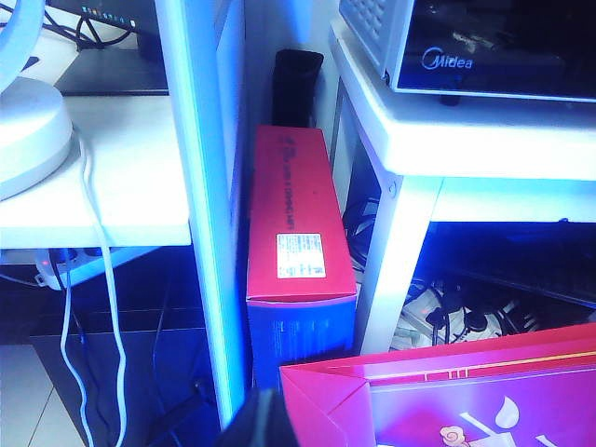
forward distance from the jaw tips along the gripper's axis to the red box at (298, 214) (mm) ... 401
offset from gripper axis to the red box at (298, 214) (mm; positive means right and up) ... -4, -164
